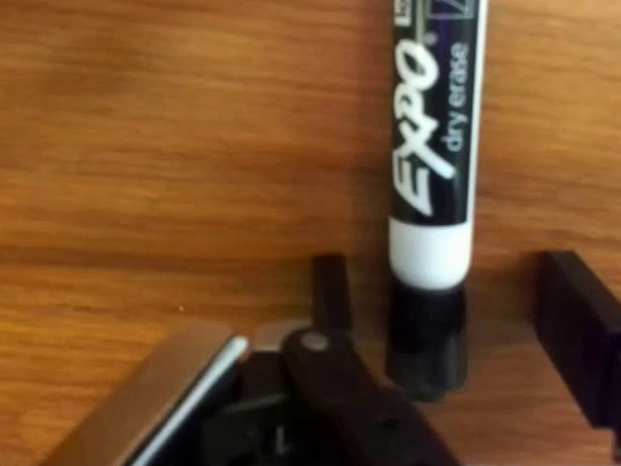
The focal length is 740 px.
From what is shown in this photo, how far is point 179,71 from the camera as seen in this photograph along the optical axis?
0.523ft

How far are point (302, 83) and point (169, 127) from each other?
3.1 cm

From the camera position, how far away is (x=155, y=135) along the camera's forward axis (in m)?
0.164

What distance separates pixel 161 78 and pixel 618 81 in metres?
0.099

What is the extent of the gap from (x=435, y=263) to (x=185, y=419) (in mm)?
76

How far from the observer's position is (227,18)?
15.6 centimetres

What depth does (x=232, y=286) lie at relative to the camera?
176mm

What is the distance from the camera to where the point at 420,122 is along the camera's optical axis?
0.494 ft

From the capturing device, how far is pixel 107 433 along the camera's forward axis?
102 millimetres

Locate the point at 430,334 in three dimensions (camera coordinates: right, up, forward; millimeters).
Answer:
(27, -23, 168)

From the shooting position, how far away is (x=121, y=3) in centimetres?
15.5

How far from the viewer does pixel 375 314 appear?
7.00 inches

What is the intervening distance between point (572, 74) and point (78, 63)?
4.18 inches

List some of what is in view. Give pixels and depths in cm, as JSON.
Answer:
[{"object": "pen", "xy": [436, 74], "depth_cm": 14.7}]

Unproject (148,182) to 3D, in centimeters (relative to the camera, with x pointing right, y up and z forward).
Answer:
(-3.6, 1.1, 16.7)
